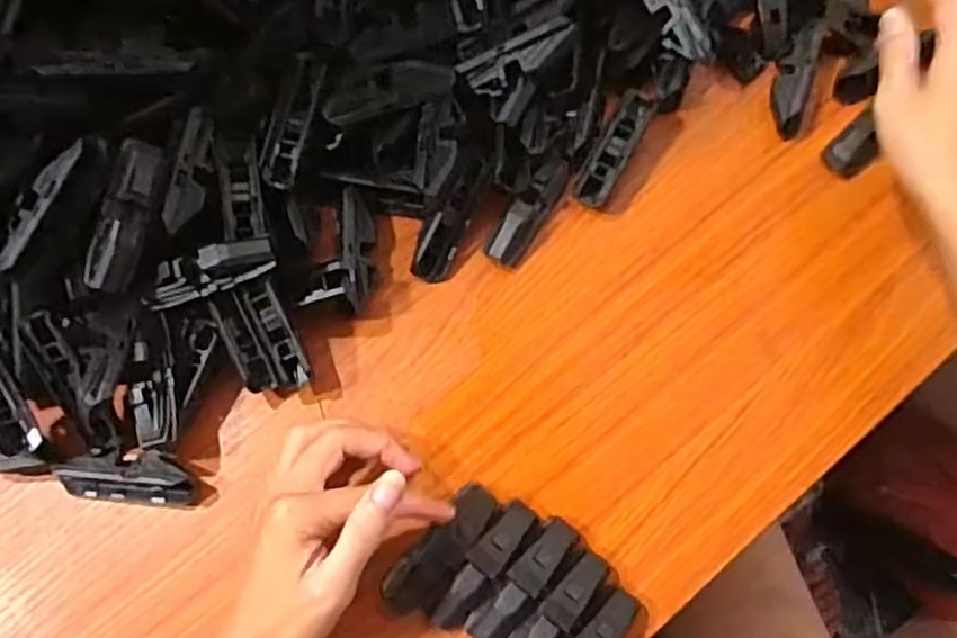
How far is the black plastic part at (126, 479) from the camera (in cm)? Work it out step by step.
Edge pixels: (53, 471), (197, 483)
Real size: about 7.3 cm
Size in the image = sqrt((197 - 53)^2 + (483 - 471)^2) = 144 px
Focal length: about 770 px
Depth = focal length * real size / size in the image = 770 * 7.3 / 144 = 39.0 cm
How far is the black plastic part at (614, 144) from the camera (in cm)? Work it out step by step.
Edge pixels: (644, 93), (584, 207)
Real size: about 7.4 cm
Size in the image = sqrt((644 - 584)^2 + (207 - 93)^2) = 129 px
Depth = focal length * real size / size in the image = 770 * 7.4 / 129 = 44.2 cm
